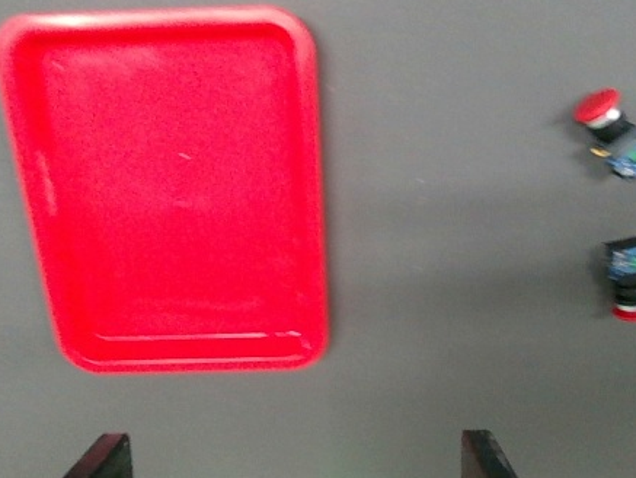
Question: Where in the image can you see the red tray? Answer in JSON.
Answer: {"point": [162, 190]}

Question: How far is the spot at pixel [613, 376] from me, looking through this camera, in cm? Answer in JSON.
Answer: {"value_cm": 58.0}

